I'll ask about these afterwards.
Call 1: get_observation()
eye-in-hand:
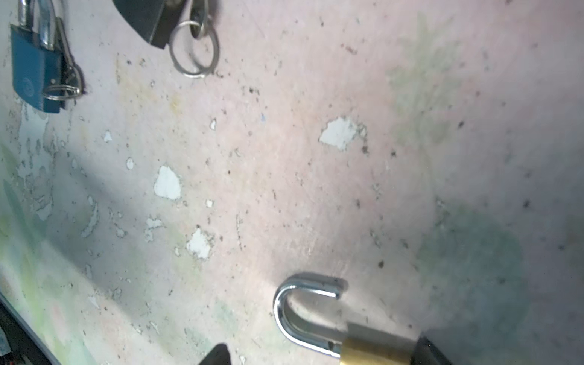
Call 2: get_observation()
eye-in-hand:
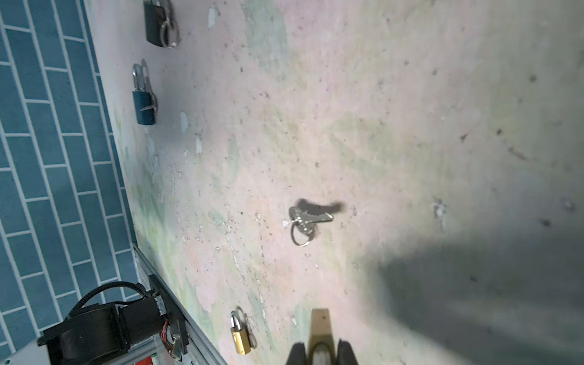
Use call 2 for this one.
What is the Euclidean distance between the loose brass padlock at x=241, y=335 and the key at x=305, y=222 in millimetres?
143 mm.

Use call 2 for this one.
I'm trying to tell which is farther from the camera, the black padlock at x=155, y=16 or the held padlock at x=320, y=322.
The black padlock.

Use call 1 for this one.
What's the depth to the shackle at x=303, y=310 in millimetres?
110 mm.

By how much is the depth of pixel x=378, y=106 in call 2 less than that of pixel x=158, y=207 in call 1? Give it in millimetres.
59 mm.

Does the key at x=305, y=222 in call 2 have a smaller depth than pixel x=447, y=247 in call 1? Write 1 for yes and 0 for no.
0

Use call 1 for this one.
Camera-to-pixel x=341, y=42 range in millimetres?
90 mm.

